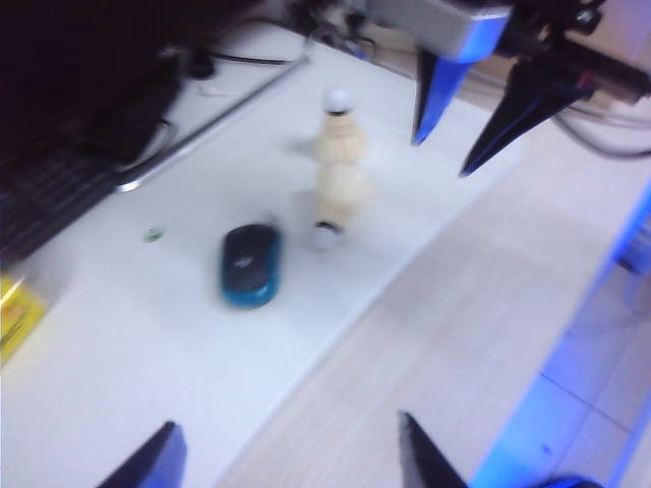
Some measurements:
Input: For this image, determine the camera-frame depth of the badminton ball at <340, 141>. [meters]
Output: 0.514 m
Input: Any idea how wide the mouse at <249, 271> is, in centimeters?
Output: 5.3 cm
